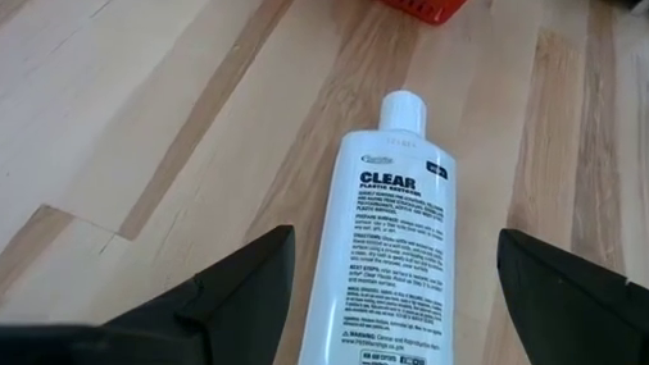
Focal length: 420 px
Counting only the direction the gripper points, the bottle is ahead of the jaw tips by 6.9 centimetres.
